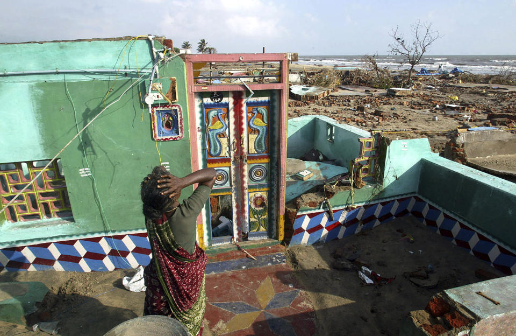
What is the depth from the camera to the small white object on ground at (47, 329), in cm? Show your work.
Opposite edges: (32, 328), (59, 328)
Real size across the line of sight ≈ 31.4 cm
Size in pixels = 59 - 32 = 27 px
Focal length ≈ 300 px
Distance = focal length · real size / size in pixels = 300 · 31.4 / 27 = 348.9 cm
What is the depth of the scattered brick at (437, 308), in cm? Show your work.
Opposite edges: (431, 298), (446, 313)
Real size across the line of sight ≈ 17.1 cm
Size in pixels = √((446 - 431)² + (313 - 298)²) = 21 px
Distance = focal length · real size / size in pixels = 300 · 17.1 / 21 = 244.3 cm
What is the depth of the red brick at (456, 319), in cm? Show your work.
Opposite edges: (447, 312), (466, 325)
Real size across the line of sight ≈ 18.1 cm
Size in pixels = √((466 - 447)² + (325 - 312)²) = 23 px
Distance = focal length · real size / size in pixels = 300 · 18.1 / 23 = 236.1 cm
